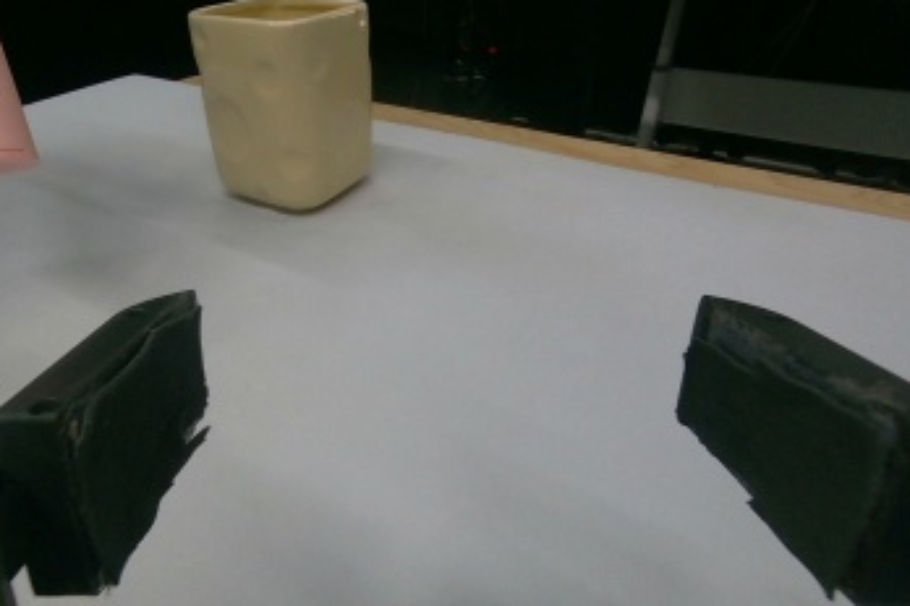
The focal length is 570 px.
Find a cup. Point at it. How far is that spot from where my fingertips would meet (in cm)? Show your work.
Where the fingertips would meet: pixel (428, 325), depth: about 11.2 cm
Cup: pixel (278, 45), depth: about 28.9 cm
Forward = object depth - fingertip depth = 28.9 - 11.2 = 17.7 cm
Right of the fingertips: about -6.2 cm
Down from the fingertips: about -13.2 cm
Distance = sqrt(forward^2 + right^2 + down^2) = sqrt(17.7^2 + (-6.2)^2 + (-13.2)^2) = 22.9 cm
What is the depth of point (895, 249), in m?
0.302
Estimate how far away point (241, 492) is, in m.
0.190
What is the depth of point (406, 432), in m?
0.209
